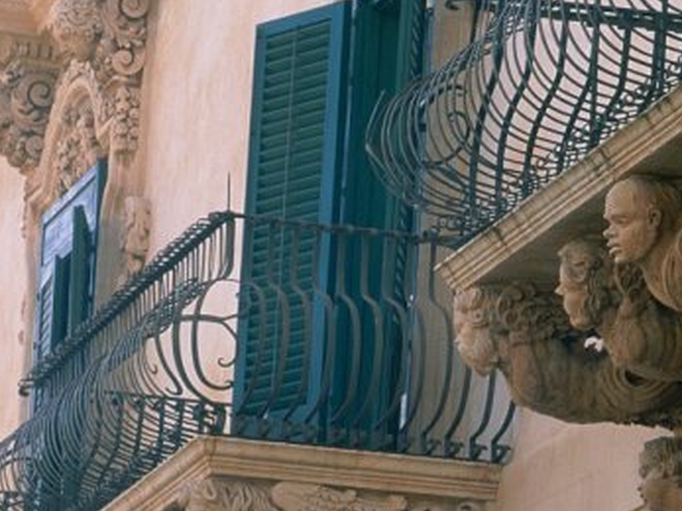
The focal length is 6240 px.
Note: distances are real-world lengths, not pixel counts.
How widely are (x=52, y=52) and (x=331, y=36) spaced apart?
7.79 metres

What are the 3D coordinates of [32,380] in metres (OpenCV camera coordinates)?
(-1.11, 0.45, 22.40)

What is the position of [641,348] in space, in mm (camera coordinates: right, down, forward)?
(707, 219, 14664)

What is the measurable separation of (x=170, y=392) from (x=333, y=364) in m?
3.09

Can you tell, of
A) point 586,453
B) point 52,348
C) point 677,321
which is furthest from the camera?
point 52,348

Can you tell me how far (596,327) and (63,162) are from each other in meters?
12.6

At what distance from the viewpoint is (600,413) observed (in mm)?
15614

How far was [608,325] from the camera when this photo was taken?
48.6 ft

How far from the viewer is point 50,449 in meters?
21.5

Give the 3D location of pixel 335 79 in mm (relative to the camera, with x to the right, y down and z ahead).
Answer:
(-19, -583, 20714)

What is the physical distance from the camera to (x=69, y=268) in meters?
26.1

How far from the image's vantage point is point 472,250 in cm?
1569

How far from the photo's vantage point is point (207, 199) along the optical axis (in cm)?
2400

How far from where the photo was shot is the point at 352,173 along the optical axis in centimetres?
2054

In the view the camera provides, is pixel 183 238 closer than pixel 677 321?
No

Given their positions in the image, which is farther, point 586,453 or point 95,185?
point 95,185

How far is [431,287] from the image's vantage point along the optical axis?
19618 mm

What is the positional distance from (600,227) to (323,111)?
5966 millimetres

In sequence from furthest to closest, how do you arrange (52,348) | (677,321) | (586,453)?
(52,348) → (586,453) → (677,321)

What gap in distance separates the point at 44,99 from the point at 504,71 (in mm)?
9692

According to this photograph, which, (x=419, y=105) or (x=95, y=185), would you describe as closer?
(x=419, y=105)

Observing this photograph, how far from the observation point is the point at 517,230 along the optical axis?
50.0ft

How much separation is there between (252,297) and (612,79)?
2557 millimetres
